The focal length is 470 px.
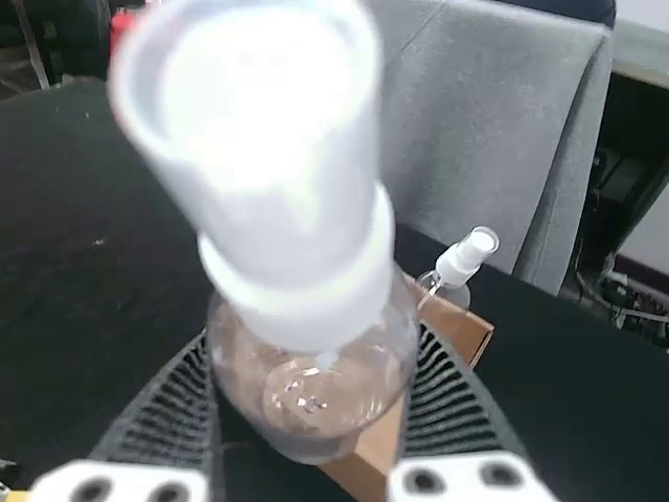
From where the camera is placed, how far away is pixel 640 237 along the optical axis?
125.2cm

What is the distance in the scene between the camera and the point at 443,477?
0.248 ft

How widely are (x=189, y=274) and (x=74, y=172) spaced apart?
19.5 centimetres

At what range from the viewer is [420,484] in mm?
77

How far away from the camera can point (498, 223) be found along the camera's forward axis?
646 mm

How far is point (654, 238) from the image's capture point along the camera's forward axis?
1.24 meters

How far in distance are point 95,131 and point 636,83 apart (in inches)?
43.13

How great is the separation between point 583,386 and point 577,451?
0.06 m

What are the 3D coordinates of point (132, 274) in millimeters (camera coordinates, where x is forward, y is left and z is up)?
(406, 168, -25)

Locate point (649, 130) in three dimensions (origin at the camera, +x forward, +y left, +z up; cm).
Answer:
(109.8, -74.1, 26.4)

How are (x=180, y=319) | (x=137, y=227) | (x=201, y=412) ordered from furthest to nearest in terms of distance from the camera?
(x=137, y=227)
(x=180, y=319)
(x=201, y=412)

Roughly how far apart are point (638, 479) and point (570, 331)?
123 mm

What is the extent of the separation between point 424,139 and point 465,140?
0.05m

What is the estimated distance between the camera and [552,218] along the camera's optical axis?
620 mm

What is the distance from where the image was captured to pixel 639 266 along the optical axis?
1291mm

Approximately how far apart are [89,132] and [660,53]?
115.9cm

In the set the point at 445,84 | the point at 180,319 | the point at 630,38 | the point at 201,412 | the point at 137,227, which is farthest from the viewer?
the point at 630,38

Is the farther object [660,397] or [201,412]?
[660,397]

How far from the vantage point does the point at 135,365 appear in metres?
0.34

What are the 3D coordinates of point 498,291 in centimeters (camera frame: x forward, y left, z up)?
(43.3, -15.4, -4.2)

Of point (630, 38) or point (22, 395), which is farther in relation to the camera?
point (630, 38)

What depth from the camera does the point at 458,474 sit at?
3.00 inches

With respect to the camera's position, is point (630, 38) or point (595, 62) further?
point (630, 38)
